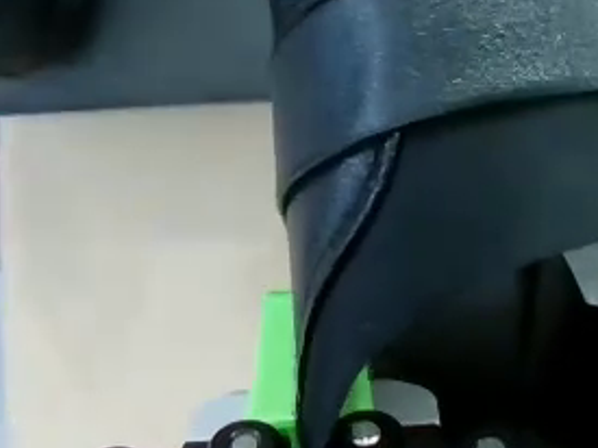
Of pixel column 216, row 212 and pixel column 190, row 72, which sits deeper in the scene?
pixel column 216, row 212
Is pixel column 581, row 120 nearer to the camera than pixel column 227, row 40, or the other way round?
pixel column 581, row 120
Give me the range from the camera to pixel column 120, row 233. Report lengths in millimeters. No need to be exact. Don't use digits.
four hundred fifteen millimetres
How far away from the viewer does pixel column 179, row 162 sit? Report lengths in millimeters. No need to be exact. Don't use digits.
four hundred six millimetres
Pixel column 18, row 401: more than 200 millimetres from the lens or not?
yes
